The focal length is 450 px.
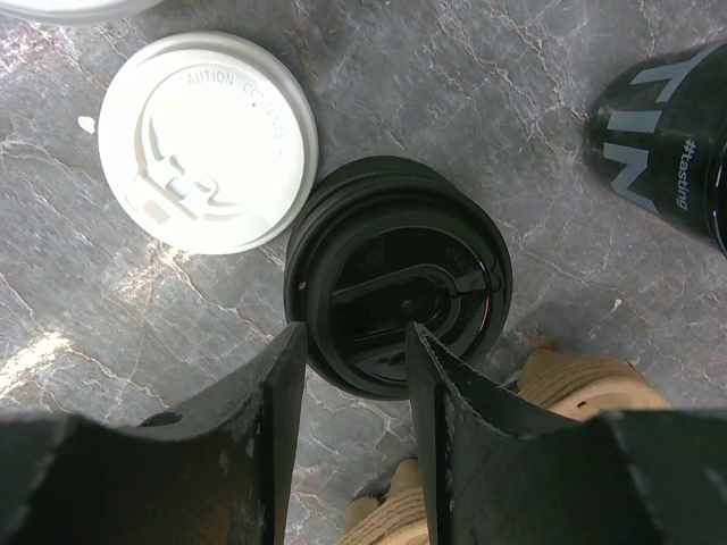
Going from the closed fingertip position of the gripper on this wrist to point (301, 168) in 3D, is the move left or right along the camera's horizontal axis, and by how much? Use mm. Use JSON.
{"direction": "left", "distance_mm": 23}

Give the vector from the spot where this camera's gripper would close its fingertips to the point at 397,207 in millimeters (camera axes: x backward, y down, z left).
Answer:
(-2, -43, -14)

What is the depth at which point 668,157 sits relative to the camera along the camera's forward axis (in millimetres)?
155

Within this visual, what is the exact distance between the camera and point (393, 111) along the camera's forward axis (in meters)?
0.201

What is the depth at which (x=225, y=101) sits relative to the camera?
169 mm

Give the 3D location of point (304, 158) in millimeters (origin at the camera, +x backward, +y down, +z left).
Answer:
(-184, -48, 23)

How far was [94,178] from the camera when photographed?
0.637 feet

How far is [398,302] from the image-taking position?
0.162 meters

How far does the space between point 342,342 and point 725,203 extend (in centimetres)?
13.0

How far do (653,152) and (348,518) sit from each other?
0.270m

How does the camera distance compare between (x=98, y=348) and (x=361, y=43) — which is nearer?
(x=361, y=43)

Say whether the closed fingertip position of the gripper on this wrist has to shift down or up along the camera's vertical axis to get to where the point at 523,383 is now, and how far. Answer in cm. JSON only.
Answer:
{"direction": "down", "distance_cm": 4.3}

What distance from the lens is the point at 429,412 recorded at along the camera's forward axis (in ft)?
0.329

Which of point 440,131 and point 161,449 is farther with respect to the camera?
point 440,131

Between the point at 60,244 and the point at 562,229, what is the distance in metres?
0.249

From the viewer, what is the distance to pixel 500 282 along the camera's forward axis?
0.163m

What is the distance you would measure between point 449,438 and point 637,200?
15.9cm

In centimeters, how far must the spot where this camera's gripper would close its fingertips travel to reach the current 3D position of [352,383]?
2.7

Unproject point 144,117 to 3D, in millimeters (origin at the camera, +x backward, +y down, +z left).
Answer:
(-167, -59, 82)

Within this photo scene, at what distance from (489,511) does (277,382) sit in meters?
0.052

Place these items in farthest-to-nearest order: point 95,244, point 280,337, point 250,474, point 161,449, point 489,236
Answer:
point 95,244
point 489,236
point 280,337
point 250,474
point 161,449

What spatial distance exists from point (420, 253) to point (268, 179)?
72 millimetres

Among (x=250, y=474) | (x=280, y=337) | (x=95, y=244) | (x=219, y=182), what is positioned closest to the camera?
(x=250, y=474)

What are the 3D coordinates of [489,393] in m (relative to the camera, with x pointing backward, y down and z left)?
(-0.089, 0.024, -0.025)

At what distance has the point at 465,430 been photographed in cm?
6.9

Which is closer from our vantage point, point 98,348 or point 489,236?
point 489,236

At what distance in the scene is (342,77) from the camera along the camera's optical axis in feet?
0.633
